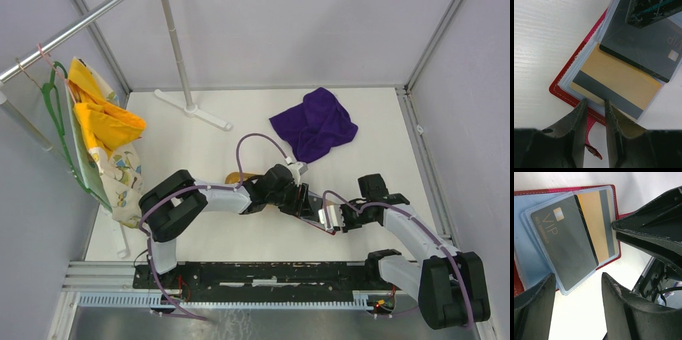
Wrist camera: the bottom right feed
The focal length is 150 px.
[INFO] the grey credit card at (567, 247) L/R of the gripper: left
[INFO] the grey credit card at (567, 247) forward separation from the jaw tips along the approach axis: 28 mm
